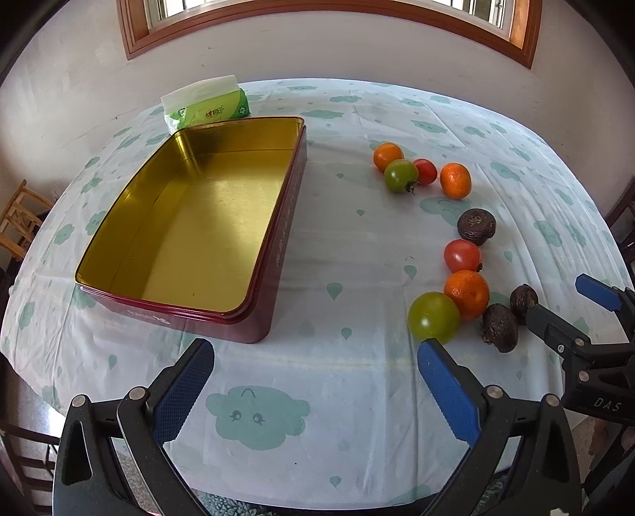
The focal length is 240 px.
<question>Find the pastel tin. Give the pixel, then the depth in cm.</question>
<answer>not found</answer>
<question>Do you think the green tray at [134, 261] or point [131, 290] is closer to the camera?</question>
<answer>no green tray in view</answer>
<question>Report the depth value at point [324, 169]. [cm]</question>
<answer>about 25.9 centimetres</answer>
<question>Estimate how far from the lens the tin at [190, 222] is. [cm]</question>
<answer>about 22.0 centimetres</answer>
